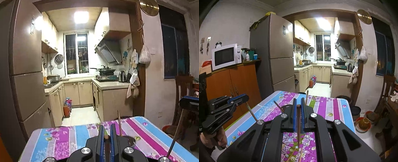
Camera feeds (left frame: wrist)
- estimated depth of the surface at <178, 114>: 164cm
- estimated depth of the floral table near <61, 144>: 51cm
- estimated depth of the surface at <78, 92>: 319cm
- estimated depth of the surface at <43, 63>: 295cm
